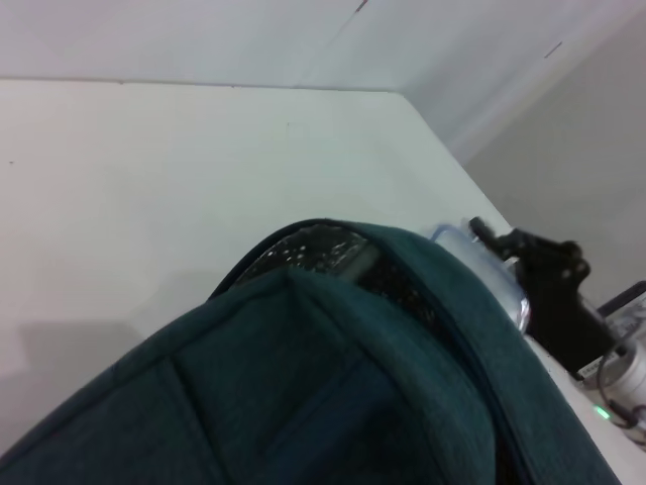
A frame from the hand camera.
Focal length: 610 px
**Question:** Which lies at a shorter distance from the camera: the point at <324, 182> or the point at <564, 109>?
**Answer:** the point at <324, 182>

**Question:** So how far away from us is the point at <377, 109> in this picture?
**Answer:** approx. 78.4 cm

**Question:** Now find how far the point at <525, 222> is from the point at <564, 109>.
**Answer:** approx. 28.3 cm

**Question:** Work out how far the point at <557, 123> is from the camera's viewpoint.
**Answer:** approx. 144.5 cm

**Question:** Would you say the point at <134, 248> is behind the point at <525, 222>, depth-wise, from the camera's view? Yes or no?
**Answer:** no

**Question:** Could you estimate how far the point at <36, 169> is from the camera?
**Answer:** approx. 38.2 cm

